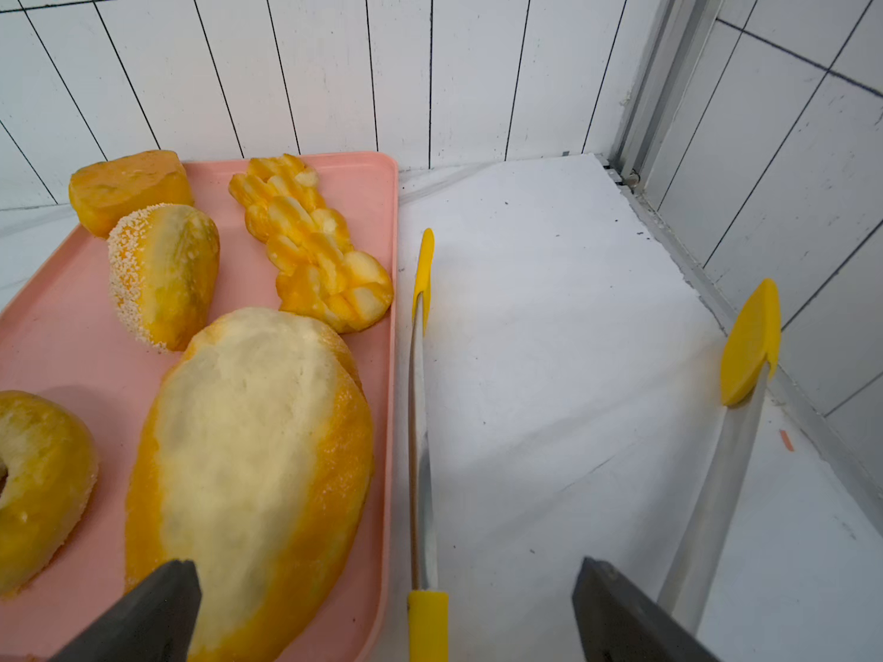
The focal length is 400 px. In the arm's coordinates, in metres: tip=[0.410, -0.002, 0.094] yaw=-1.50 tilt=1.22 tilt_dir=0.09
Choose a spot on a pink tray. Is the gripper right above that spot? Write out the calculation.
Pink tray: pixel (55, 349)
Where the gripper would land: (399, 647)
Offset right in the image ≈ -0.223 m
Offset up in the image ≈ 0.152 m
Image right, in the arm's axes = (cos(yaw), sin(yaw)) = (cos(-1.50), sin(-1.50)) = (0.071, -0.997)
Image up, in the arm's axes = (-sin(yaw), cos(yaw)) = (0.997, 0.071)
Move = offset right × image right + offset up × image up = -0.223 × (0.071, -0.997) + 0.152 × (0.997, 0.071) = (0.136, 0.233) m
Target = tip + move = (0.410, -0.002) + (0.136, 0.233) = (0.546, 0.231) m
Length of the move = √(0.136² + 0.233²) = 0.270 m
Lined up (within 0.02 m)? 0.270 ≥ 0.02, so no
